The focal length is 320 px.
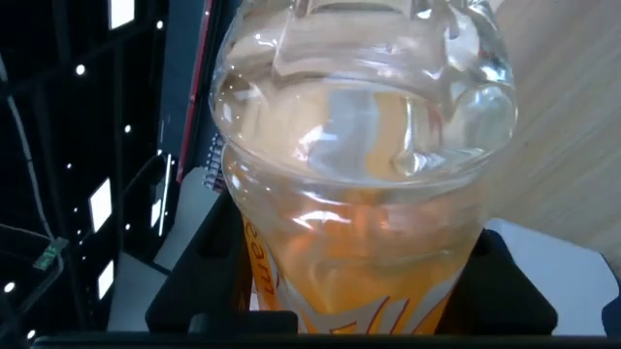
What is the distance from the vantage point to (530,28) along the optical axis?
340 millimetres

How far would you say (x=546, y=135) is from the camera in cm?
27.1

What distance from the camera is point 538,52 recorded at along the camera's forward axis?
0.315 meters

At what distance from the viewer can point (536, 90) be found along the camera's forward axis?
0.983ft

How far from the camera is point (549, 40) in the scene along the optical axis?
30.6 centimetres

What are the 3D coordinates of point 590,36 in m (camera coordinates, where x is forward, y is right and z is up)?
(0.263, 0.226, 0.110)

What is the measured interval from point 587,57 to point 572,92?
1.15 inches

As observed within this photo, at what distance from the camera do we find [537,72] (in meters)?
0.307

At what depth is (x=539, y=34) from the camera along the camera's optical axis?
32.3 centimetres

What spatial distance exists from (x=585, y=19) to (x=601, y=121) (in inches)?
4.23

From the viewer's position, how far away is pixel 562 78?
275 mm

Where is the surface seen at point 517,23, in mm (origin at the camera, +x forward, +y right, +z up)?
(364, 233, 168)

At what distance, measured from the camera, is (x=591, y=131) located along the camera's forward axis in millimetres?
234

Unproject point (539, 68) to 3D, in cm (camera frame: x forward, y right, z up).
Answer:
(30.4, 21.6, 9.8)
